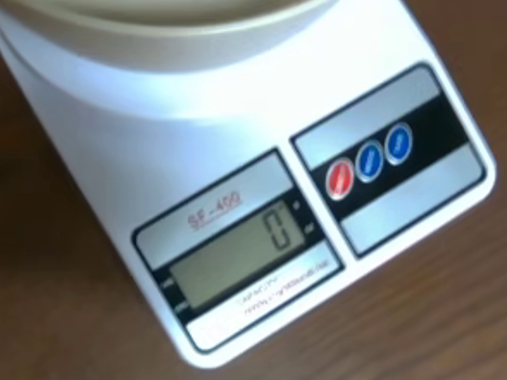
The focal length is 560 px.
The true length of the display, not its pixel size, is 2 inches.
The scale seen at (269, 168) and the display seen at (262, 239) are 1 inch apart.
